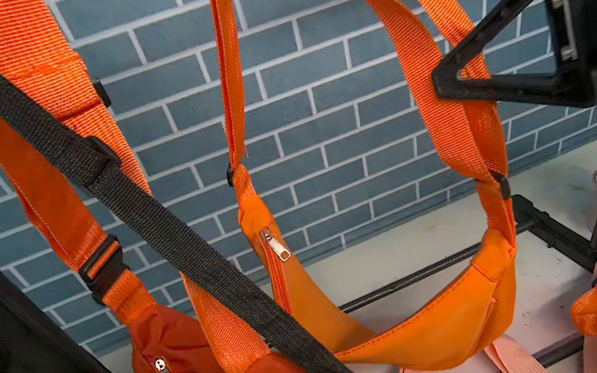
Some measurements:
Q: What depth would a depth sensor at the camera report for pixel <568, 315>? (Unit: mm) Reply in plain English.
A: I'd estimate 428 mm.
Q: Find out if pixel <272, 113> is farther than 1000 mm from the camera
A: no
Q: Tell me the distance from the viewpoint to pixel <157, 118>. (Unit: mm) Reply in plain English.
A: It's roughly 525 mm from the lens.
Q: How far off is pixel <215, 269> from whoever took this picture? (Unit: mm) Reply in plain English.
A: Somewhere near 240 mm.
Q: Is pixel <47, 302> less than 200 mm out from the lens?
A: no
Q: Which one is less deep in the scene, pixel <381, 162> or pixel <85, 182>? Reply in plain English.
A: Pixel <85, 182> is closer to the camera.
